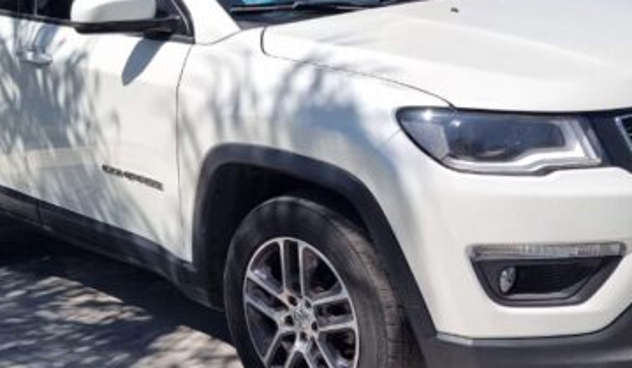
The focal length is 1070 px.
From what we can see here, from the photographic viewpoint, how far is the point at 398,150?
112 inches

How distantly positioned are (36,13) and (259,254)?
1689 mm

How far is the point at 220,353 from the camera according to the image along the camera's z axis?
419 centimetres

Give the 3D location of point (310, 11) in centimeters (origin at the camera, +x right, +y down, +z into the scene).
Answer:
(-2, -58, 361)

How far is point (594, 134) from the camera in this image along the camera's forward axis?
2780 mm

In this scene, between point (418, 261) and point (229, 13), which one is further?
point (229, 13)

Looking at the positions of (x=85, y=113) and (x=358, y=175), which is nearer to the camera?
(x=358, y=175)

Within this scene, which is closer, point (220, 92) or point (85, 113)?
point (220, 92)

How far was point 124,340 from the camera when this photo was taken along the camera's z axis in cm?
442

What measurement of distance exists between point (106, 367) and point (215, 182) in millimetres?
1121

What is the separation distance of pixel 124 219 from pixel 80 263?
5.64 ft

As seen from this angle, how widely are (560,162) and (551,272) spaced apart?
11.5 inches

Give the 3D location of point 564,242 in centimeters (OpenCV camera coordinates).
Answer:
(64, 15, 275)

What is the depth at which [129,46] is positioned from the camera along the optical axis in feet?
12.5

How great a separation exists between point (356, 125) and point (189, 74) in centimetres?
81

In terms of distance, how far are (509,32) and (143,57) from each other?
1.29 metres

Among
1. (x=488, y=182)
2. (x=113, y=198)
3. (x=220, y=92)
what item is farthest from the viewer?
(x=113, y=198)

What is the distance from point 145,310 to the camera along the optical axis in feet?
15.6

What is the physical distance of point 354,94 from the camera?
2979 mm

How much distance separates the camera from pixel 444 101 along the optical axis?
2.83 meters

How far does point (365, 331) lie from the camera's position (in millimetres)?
3075

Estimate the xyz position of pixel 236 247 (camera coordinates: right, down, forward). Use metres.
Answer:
(-0.25, 0.20, 3.42)

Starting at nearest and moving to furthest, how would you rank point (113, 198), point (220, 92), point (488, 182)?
point (488, 182)
point (220, 92)
point (113, 198)
